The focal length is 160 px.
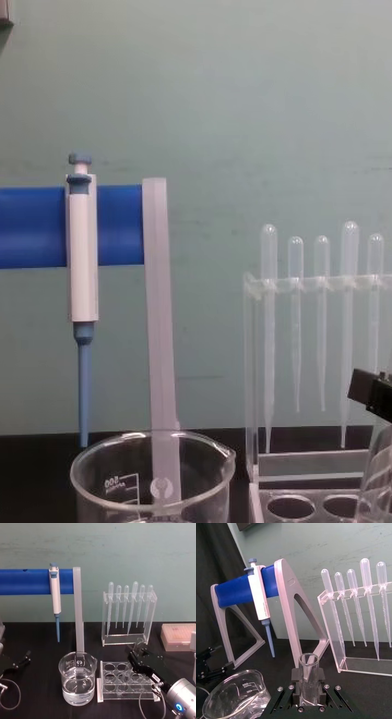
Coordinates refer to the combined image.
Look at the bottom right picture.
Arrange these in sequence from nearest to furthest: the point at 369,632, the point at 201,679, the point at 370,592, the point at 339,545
the point at 370,592 < the point at 201,679 < the point at 339,545 < the point at 369,632

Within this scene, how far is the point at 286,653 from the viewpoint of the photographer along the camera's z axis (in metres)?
0.538

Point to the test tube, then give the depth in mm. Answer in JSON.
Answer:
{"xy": [308, 676], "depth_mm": 134}

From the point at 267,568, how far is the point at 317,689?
11.85 inches

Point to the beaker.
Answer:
[237,698]

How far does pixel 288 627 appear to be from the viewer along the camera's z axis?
36.7cm

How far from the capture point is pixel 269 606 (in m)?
1.047

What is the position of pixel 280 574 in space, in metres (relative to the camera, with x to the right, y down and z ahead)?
(-0.029, -0.098, 0.340)

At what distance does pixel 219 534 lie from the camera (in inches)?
32.84

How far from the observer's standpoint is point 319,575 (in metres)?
0.762

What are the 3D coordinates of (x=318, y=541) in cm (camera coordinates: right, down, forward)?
(10.6, -34.2, 68.5)

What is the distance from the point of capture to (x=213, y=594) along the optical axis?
0.511 meters

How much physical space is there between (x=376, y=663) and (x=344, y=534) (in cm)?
50.6

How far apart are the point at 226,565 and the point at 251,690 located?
77.0cm

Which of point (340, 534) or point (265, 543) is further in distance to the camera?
point (265, 543)

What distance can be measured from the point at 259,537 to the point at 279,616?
469mm

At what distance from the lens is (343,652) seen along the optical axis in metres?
0.372

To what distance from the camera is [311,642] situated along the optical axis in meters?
0.543

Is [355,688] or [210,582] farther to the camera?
[210,582]
